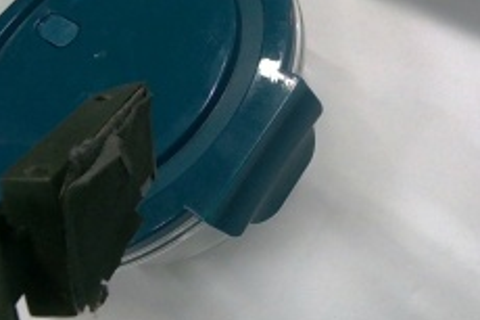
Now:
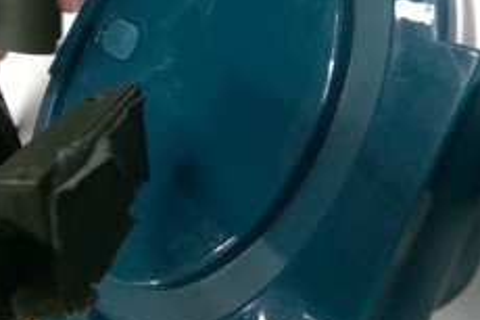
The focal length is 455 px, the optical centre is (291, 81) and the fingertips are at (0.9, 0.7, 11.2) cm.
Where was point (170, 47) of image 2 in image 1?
[101, 45]
